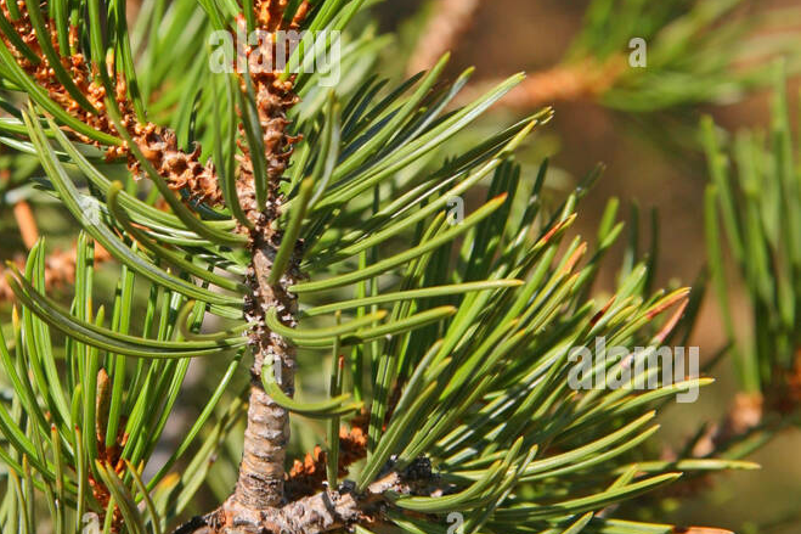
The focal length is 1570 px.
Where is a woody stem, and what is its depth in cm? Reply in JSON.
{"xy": [280, 367], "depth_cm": 21.1}
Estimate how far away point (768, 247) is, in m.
0.299
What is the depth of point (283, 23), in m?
0.208
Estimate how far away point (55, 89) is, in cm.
20.7
